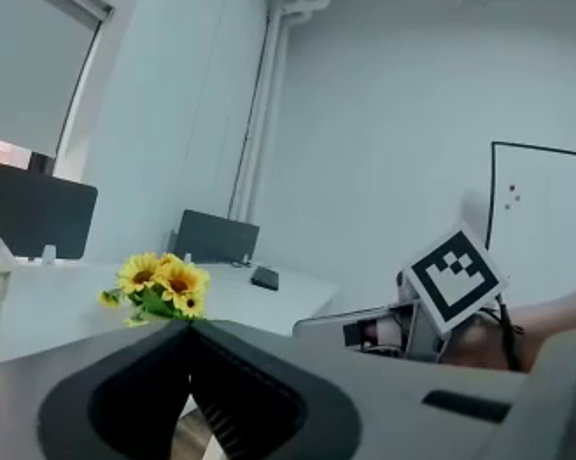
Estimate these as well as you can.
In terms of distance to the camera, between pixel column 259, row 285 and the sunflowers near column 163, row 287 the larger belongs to pixel column 259, row 285.
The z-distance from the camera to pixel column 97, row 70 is six hundred fifty-seven millimetres.
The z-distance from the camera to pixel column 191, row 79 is one thousand thirty-three millimetres.
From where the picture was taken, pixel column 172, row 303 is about three hundred forty-seven millimetres away.
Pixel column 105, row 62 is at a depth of six hundred forty-five millimetres.
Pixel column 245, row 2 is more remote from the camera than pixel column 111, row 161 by six hundred twenty-nine millimetres.
